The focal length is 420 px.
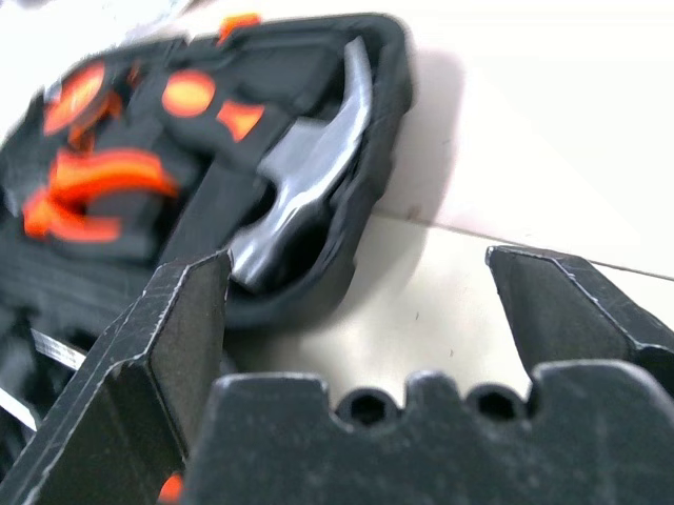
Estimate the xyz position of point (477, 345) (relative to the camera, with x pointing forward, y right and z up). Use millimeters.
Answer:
(127, 45, -30)

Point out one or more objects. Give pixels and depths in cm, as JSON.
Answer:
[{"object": "hammer", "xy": [306, 168], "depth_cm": 15.0}]

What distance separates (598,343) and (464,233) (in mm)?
86

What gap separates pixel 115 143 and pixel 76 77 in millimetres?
91

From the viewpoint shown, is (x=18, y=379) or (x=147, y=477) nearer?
(x=147, y=477)

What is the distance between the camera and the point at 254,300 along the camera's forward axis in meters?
0.140

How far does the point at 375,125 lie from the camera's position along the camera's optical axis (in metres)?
0.150

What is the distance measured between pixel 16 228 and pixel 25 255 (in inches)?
1.12

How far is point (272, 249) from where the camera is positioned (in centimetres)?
14.3

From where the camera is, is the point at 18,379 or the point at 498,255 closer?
the point at 498,255

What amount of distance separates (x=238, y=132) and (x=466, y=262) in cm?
10.6

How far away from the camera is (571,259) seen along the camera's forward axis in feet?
0.252

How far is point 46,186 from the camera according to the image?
206mm

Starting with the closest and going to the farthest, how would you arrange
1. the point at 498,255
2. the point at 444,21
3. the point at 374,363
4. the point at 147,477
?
1. the point at 147,477
2. the point at 498,255
3. the point at 374,363
4. the point at 444,21

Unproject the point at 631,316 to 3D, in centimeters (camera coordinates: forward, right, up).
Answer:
(6.3, 4.6, -1.0)

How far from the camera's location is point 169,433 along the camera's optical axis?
0.064 metres

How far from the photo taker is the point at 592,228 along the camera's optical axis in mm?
133

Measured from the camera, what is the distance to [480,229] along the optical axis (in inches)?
5.78
